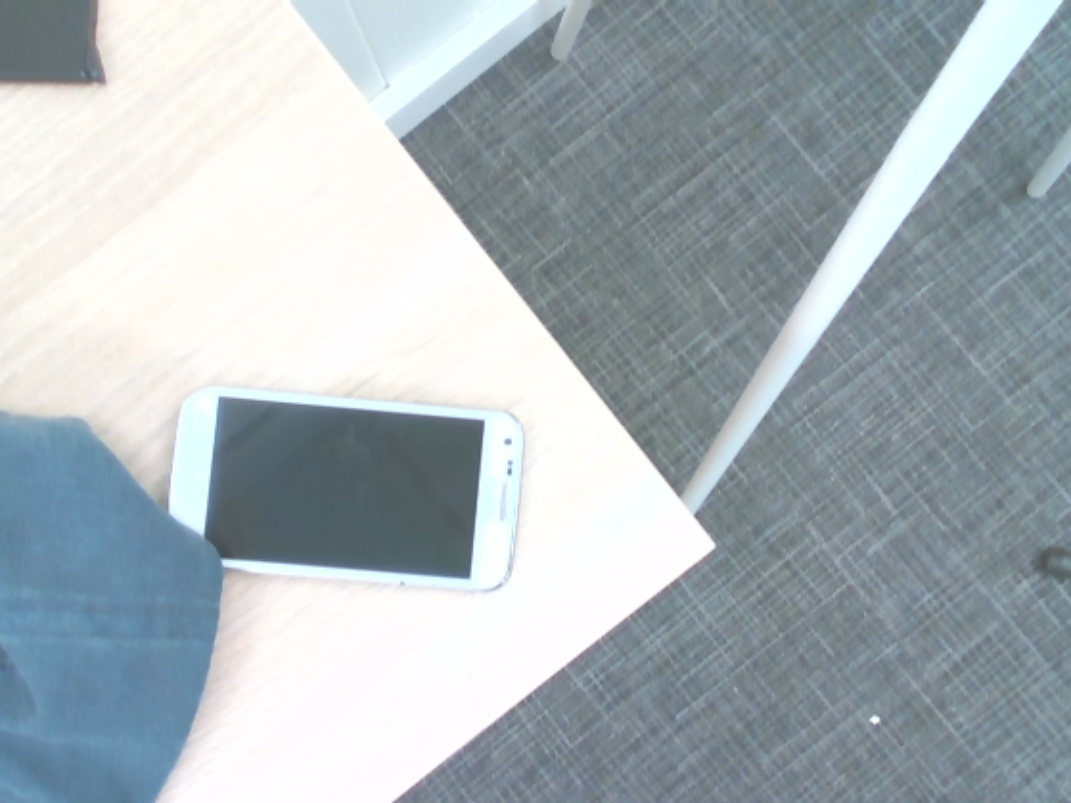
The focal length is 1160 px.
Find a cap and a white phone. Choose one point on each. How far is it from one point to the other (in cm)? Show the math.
Cap: pixel (45, 654), depth ≈ 41.4 cm
White phone: pixel (353, 485), depth ≈ 43.4 cm
Offset across the image ≈ 12.0 cm
Depth offset = 43.4 - 41.4 = 2.0 cm
Distance = sqrt(offset across the image^2 + depth offset^2) = sqrt(12.0^2 + 2.0^2) = 12.2 cm
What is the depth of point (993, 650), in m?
1.06
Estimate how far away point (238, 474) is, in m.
0.43
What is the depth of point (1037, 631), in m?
1.06
